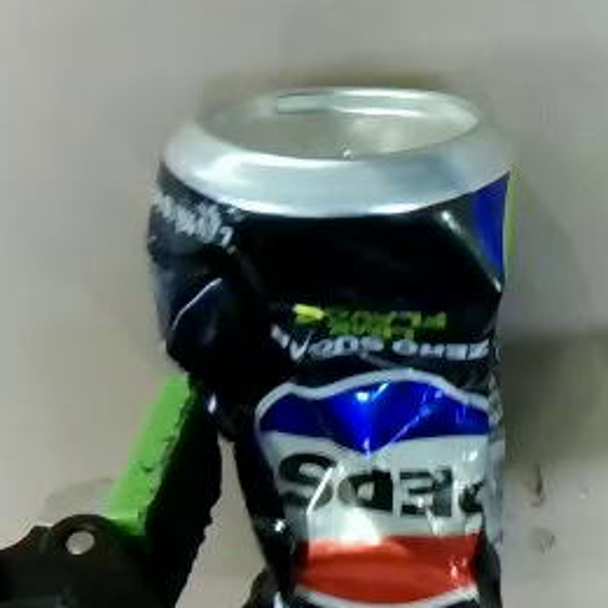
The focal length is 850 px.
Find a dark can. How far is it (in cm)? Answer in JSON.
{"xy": [330, 225], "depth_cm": 11.1}
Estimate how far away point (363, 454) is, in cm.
11.9
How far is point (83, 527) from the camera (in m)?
0.10
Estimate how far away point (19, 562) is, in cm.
9.4
